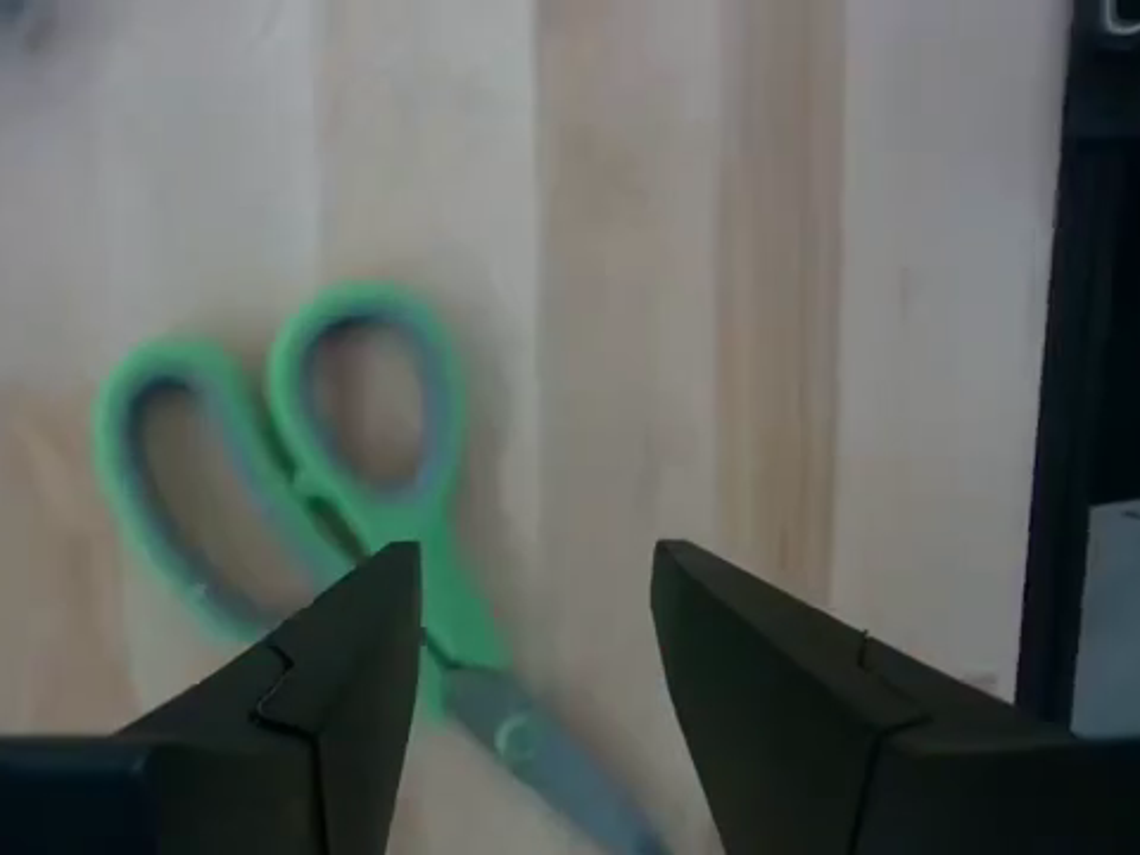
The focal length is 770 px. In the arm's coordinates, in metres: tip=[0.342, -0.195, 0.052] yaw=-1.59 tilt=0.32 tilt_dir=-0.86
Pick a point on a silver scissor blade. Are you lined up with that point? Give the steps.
Silver scissor blade: at (490, 701)
Spot straight below the gripper: (453, 485)
Offset right in the image: about 0.007 m
Offset up in the image: about -0.050 m
Image right, in the arm's axes = (cos(yaw), sin(yaw)) = (cos(-1.59), sin(-1.59)) = (-0.019, -1.000)
Image up, in the arm's axes = (-sin(yaw), cos(yaw)) = (1.000, -0.019)
Move = offset right * image right + offset up * image up = 0.007 * (-0.019, -1.000) + (-0.050) * (1.000, -0.019) = (-0.050, -0.006) m
Goal = tip + move = (0.342, -0.195) + (-0.050, -0.006) = (0.292, -0.201) m
Length of the move = sqrt((-0.050)^2 + (-0.006)^2) = 0.050 m
Lined up (within 0.02 m)? 0.050 >= 0.02, so no
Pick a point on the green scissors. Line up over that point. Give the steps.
Green scissors: at (288, 464)
Spot straight below the gripper: (453, 485)
Offset right in the image: about -0.035 m
Offset up in the image: about 0.006 m
Image right, in the arm's axes = (cos(yaw), sin(yaw)) = (cos(-1.59), sin(-1.59)) = (-0.019, -1.000)
Image up, in the arm's axes = (-sin(yaw), cos(yaw)) = (1.000, -0.019)
Move = offset right * image right + offset up * image up = -0.035 * (-0.019, -1.000) + 0.006 * (1.000, -0.019) = (0.007, 0.035) m
Goal = tip + move = (0.342, -0.195) + (0.007, 0.035) = (0.349, -0.160) m
Length of the move = sqrt(0.007^2 + 0.035^2) = 0.036 m
Lined up to begin with (within 0.02 m)? 0.036 >= 0.02, so no
